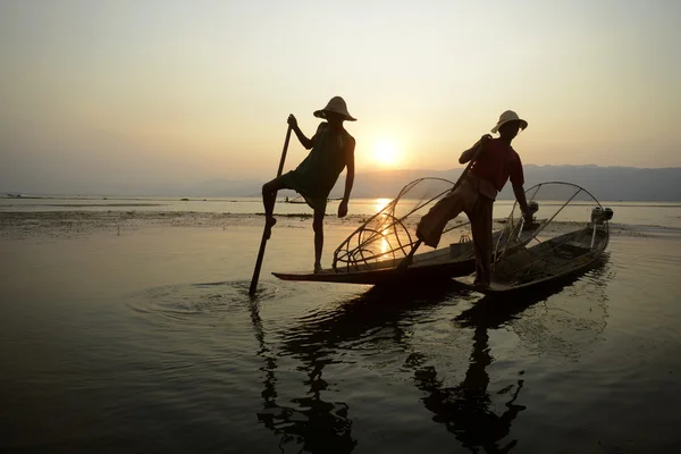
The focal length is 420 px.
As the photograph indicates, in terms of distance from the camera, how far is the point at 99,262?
9.96 m

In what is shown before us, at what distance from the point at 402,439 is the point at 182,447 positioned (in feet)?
4.59

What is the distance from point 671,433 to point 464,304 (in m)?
3.97

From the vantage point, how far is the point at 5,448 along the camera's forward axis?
256 centimetres

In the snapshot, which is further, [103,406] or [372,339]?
[372,339]

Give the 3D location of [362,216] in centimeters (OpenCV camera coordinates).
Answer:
(210, -102, 4016)

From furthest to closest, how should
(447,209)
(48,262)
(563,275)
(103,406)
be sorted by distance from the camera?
(48,262) → (563,275) → (447,209) → (103,406)

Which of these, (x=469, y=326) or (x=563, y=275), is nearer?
(x=469, y=326)

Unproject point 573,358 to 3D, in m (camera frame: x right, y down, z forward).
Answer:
(2.40, 1.35, 4.35)

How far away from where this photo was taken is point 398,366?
409 centimetres

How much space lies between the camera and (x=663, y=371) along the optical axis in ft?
13.2

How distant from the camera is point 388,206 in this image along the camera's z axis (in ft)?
26.2

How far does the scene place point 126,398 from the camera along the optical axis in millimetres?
3258

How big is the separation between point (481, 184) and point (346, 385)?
12.8 feet

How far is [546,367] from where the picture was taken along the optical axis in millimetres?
4090

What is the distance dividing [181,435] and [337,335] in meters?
2.47

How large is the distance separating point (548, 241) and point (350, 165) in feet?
23.2

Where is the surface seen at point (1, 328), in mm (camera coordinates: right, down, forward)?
(-3978, 1193, 4969)

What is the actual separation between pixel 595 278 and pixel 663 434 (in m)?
7.25

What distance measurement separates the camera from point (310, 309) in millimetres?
6238

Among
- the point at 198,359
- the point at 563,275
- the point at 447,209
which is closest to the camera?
the point at 198,359

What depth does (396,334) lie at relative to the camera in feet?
16.9

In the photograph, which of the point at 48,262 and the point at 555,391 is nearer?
the point at 555,391
